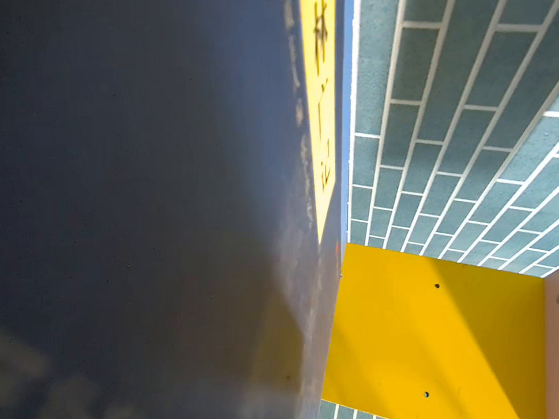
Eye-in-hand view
nearest to cam (the spot at pixel 531,221|the spot at pixel 404,314) = The spot at pixel 404,314
the spot at pixel 489,182 range from camera = 49 centimetres
straight-line distance the spot at pixel 404,314 to the spot at pixel 531,221 = 29 centimetres
